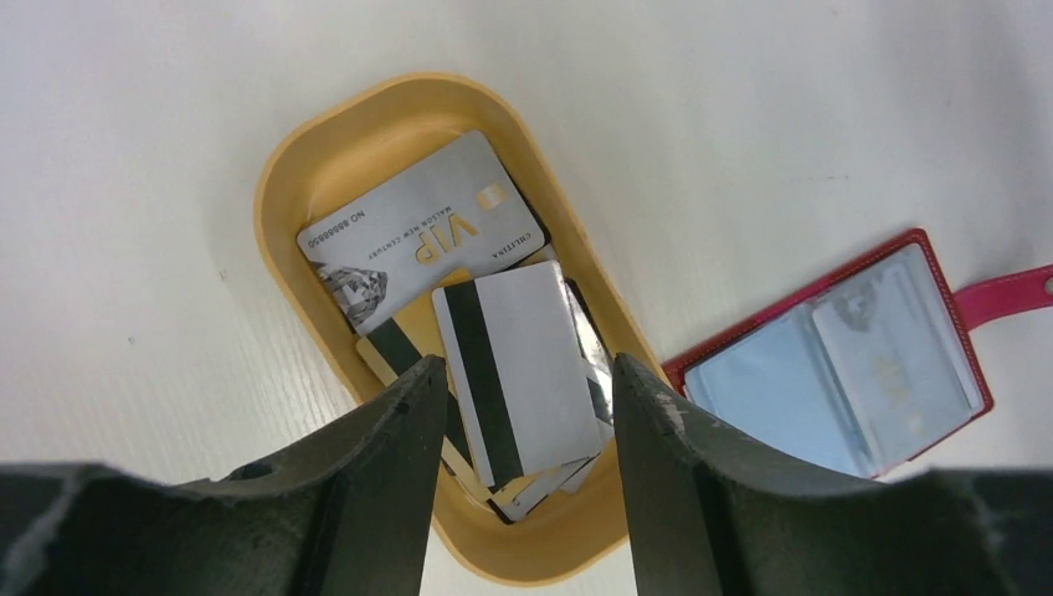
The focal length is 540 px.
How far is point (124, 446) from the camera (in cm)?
21.3
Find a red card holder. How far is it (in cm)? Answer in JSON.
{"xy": [1018, 292], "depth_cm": 26.9}
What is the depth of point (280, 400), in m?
0.222
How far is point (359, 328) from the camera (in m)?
0.224
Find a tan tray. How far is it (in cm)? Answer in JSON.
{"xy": [370, 137], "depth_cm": 22.0}
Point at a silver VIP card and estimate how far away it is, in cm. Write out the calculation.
Pixel: (443, 220)
Edge pixels: (331, 292), (514, 184)
Apparent size = √((514 - 331)² + (292 - 184)²) = 212 px
Actual size ≈ 8.9 cm
Distance from the camera = focal length · actual size / apparent size = 540 · 8.9 / 212 = 22.7 cm
